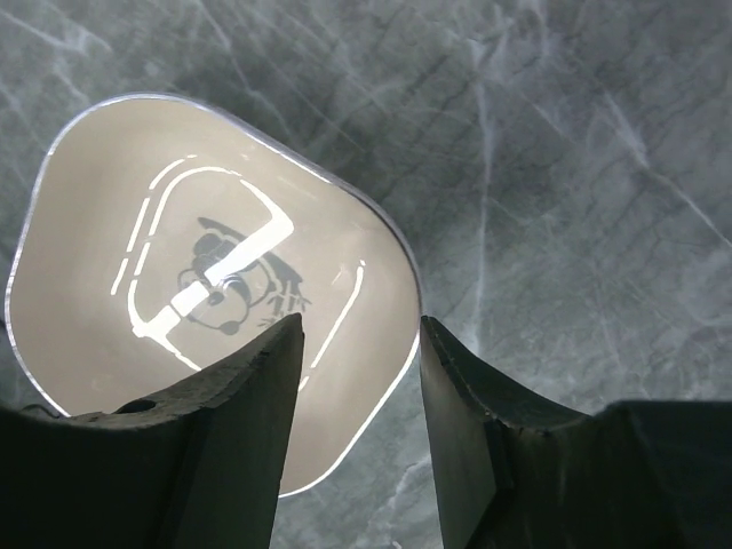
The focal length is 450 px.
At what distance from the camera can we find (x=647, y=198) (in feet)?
0.574

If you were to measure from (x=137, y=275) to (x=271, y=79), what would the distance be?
102 millimetres

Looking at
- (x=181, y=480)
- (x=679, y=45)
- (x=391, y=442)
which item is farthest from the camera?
(x=391, y=442)

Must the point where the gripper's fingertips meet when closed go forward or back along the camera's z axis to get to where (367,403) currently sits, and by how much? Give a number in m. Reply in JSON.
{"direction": "forward", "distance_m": 0.041}

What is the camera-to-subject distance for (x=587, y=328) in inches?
7.71

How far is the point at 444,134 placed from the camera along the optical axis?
0.174m

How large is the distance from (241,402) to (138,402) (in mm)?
18

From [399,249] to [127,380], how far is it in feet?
0.443

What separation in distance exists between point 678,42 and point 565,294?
0.100 metres

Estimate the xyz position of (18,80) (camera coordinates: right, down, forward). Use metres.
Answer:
(-0.146, -0.079, 0.183)

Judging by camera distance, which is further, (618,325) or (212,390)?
(618,325)

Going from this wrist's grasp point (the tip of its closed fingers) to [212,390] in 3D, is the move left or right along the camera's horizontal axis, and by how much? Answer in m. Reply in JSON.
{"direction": "left", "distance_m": 0.026}

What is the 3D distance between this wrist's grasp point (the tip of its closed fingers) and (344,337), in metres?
0.051

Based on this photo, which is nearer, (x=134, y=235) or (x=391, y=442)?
(x=134, y=235)

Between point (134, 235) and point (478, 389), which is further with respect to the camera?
point (134, 235)

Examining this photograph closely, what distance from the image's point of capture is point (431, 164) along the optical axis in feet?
0.586

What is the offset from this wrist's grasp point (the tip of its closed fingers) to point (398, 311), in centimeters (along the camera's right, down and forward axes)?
(1.5, -0.2, 4.0)

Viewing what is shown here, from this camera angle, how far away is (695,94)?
0.162 metres

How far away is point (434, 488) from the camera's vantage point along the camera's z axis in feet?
0.767

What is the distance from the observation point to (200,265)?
0.194 m

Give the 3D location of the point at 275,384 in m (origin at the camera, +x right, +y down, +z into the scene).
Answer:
(-0.025, 0.028, 0.112)

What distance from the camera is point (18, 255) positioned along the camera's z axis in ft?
0.527

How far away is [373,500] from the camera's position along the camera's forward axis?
24.1 cm

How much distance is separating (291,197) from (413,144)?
0.173 ft

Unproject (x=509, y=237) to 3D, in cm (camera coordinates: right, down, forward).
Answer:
(5.6, -1.4, 18.5)

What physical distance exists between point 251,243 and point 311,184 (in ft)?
0.120

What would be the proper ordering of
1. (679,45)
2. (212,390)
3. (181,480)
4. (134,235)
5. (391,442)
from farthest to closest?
(391,442), (134,235), (679,45), (212,390), (181,480)
